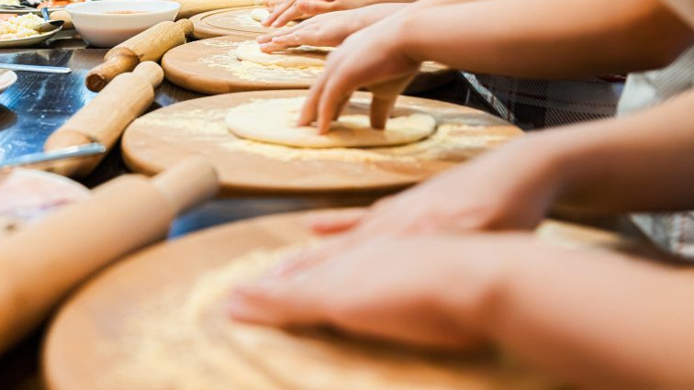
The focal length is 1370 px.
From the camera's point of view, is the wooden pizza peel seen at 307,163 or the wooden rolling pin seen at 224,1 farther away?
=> The wooden rolling pin
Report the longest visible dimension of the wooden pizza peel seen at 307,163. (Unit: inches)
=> 13.3 in
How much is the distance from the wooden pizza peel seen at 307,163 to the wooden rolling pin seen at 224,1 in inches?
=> 31.3 in
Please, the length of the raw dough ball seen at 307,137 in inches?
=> 7.2 in
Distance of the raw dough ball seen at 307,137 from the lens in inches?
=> 46.8 in
